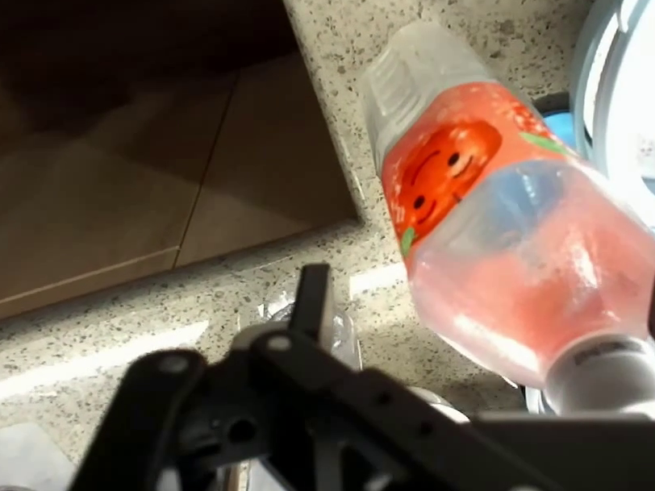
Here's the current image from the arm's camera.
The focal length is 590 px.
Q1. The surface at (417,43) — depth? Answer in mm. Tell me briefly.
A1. The depth is 350 millimeters.

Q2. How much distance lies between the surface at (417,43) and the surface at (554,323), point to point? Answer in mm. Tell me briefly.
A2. That's roughly 226 millimeters.

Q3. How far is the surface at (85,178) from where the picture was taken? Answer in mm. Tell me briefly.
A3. Estimated at 870 millimeters.

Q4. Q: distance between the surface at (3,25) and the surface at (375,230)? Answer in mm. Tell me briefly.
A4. Around 1053 millimeters, point to point.

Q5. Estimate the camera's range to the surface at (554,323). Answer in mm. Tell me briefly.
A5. I'd estimate 178 millimeters.

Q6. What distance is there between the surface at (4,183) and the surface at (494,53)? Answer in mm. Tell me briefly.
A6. About 840 millimeters, straight-line.

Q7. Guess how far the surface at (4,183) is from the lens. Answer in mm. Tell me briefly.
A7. Approximately 971 millimeters.

